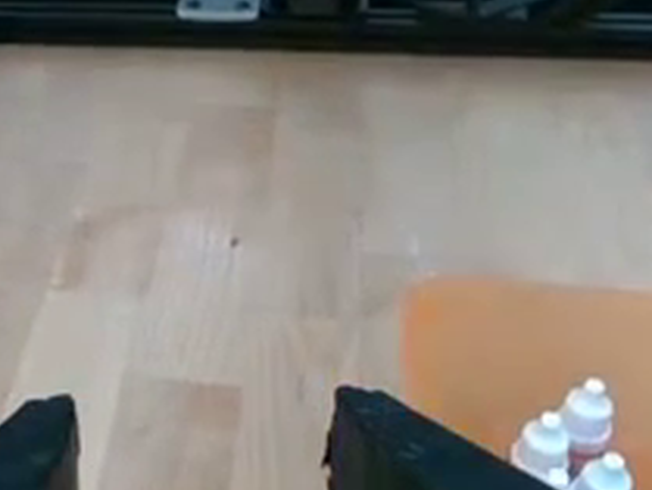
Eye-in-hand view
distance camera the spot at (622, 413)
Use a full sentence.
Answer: From where the picture was taken, the spot at (622, 413) is about 39.4 cm away.
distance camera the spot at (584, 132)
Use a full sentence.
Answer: From where the picture was taken, the spot at (584, 132) is about 57.6 cm away.
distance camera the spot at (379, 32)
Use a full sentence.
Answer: From where the picture was taken, the spot at (379, 32) is about 63.1 cm away.
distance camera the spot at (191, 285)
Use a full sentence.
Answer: From where the picture was taken, the spot at (191, 285) is about 45.9 cm away.
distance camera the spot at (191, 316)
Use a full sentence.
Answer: From where the picture was taken, the spot at (191, 316) is about 44.2 cm away.
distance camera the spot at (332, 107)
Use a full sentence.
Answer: From where the picture was taken, the spot at (332, 107) is about 58.7 cm away.
